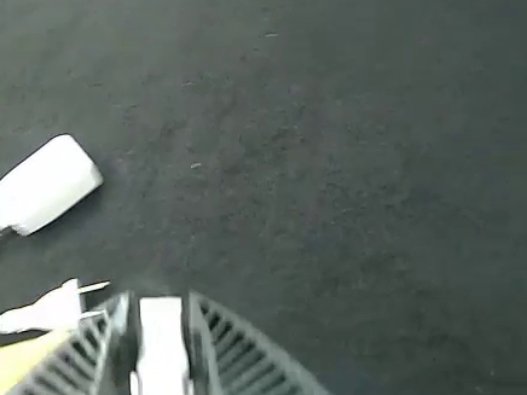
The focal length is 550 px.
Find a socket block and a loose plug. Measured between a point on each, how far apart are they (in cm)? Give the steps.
Socket block: pixel (45, 185), depth ≈ 28.9 cm
Loose plug: pixel (50, 307), depth ≈ 26.8 cm
Offset in the image plane ≈ 6.2 cm
Depth offset = 28.9 - 26.8 = 2.1 cm
Distance = sqrt(offset in the image plane^2 + depth offset^2) = sqrt(6.2^2 + 2.1^2) = 6.5 cm
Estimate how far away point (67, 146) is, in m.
0.295
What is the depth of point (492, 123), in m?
0.272
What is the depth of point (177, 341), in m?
0.125
